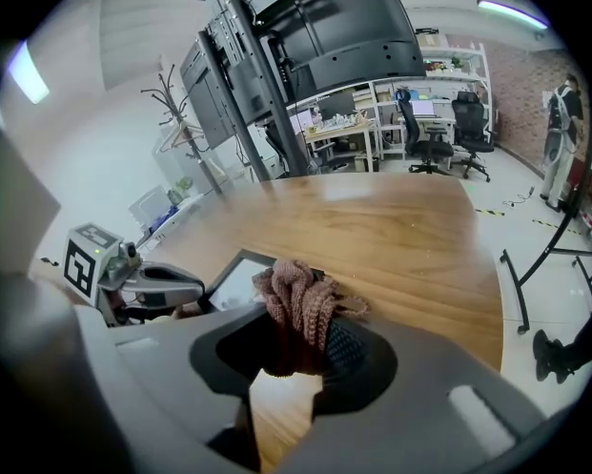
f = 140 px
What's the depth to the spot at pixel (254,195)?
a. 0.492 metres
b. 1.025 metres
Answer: a.
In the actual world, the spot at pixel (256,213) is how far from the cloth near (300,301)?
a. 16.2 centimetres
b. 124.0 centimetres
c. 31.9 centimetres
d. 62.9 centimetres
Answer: c.
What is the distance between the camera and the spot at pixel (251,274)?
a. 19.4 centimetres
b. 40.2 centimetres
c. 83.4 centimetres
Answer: a.
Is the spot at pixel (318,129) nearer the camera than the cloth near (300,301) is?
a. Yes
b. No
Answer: b.
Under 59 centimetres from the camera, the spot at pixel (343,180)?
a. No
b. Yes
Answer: b.
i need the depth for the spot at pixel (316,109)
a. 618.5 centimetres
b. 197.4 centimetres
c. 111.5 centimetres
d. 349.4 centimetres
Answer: b.
